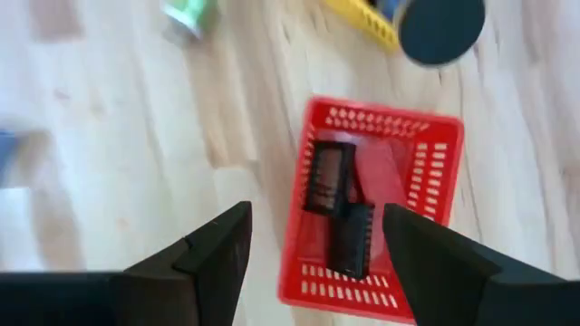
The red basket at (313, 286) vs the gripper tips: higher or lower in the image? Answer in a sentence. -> The red basket at (313, 286) is lower in the image.
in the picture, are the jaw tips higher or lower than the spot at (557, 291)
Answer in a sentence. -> In the picture, the jaw tips appear higher than the spot at (557, 291).
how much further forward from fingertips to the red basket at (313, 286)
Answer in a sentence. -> Ignoring sideways offset, the red basket at (313, 286) is ahead of the fingertips along the tool axis by 9.0cm.
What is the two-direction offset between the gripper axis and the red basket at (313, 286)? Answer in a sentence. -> To line the gripper up with the red basket at (313, 286) in its own frame, it should move 0.7cm to the right and 11.7cm down.
